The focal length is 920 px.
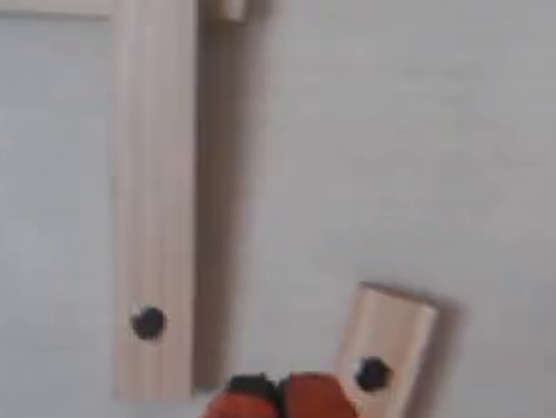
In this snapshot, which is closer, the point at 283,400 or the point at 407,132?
the point at 283,400

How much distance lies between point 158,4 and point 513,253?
88 millimetres

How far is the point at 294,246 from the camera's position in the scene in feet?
0.643

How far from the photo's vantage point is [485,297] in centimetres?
19.2

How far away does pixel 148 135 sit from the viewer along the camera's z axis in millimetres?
184

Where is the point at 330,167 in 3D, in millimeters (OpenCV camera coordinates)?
(11, -9, 193)

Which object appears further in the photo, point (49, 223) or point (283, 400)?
point (49, 223)

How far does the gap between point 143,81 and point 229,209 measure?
1.32 inches

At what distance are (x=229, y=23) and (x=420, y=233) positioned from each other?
0.059m

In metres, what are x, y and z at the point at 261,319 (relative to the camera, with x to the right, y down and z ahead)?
(-0.004, 0.024, 0.198)

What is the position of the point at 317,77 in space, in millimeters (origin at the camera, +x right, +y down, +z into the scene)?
(8, -27, 192)

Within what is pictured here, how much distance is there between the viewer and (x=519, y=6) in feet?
0.609

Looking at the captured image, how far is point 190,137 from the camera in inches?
7.24

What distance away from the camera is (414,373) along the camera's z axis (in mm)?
188

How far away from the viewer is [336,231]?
0.195 metres

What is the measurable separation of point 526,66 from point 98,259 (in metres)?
0.099

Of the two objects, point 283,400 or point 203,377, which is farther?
point 203,377

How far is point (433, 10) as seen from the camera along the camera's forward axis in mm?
188

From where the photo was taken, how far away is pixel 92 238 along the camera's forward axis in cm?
20.0

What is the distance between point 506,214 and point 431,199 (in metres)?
0.016

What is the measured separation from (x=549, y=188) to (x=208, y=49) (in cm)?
7.6
